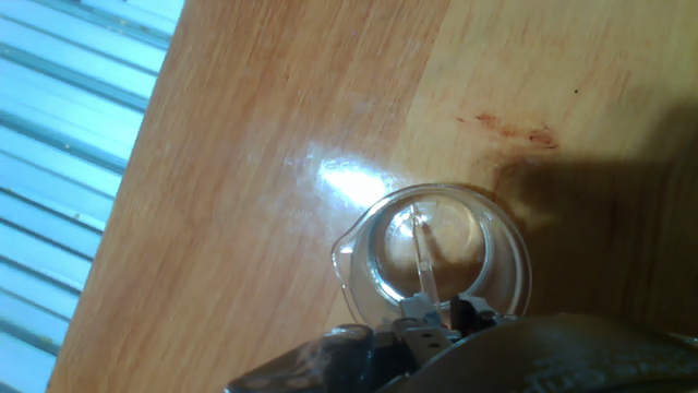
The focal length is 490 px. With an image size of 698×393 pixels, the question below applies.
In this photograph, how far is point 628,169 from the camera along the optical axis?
0.297m

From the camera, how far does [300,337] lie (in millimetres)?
324

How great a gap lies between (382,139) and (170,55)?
0.153 metres

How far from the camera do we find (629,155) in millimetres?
296

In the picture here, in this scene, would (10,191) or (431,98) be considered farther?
(10,191)

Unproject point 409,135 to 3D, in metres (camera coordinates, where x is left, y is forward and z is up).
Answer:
(-0.034, 0.312, 0.040)

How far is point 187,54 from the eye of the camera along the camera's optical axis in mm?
329

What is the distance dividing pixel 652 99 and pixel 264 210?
247 mm

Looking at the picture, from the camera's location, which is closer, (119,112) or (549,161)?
(549,161)

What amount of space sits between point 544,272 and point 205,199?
0.222 metres

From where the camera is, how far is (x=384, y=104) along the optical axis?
12.34 inches

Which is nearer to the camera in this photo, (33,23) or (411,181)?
(411,181)

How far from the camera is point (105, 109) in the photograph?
33.9 centimetres

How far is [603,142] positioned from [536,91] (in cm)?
5.0

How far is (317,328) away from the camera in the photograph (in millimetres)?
321

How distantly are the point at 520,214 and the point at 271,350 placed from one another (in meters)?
0.183

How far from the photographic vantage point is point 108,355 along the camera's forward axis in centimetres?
33.9

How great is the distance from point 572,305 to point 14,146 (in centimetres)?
38.8

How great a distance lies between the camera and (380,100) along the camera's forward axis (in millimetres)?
314

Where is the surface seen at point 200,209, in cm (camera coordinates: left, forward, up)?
(10.4, 33.0, -0.6)

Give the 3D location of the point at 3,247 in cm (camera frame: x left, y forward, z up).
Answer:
(25.0, 35.1, -3.4)
